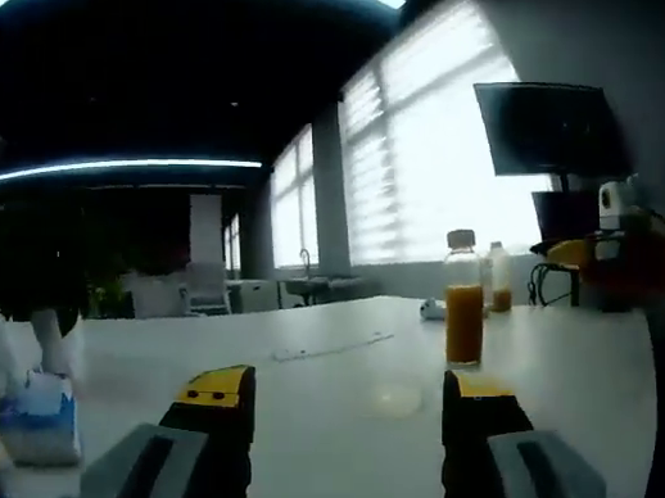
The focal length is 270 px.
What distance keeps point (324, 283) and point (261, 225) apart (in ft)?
10.842

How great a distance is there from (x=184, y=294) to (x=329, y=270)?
5.064 ft

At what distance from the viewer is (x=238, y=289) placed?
9.671 feet

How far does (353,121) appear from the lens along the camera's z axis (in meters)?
2.332

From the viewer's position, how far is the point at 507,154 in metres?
0.718

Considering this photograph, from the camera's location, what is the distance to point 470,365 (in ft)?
1.213

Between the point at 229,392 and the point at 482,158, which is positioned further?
the point at 482,158

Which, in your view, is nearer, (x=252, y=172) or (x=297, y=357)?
(x=297, y=357)

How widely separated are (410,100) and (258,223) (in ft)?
12.605

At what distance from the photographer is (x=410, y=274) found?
5.810 feet

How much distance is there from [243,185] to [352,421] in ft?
17.970

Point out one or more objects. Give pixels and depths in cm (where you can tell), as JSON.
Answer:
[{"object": "tissue pack", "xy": [39, 424]}, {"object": "small bottle", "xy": [500, 277], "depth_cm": 70.3}, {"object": "Petri dish", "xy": [394, 398], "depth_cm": 30.7}, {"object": "monitor", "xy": [552, 128], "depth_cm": 64.7}, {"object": "white table", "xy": [307, 460], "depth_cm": 19.3}]

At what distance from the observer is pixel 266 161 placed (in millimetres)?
4276

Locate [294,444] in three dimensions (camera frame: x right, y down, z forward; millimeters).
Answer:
(-40, 196, 219)

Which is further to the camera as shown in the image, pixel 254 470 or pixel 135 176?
pixel 135 176

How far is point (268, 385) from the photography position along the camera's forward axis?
0.368 metres

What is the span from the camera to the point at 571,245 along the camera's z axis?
8.06 inches

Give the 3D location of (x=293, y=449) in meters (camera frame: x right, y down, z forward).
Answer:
(-0.040, 0.195, 0.209)
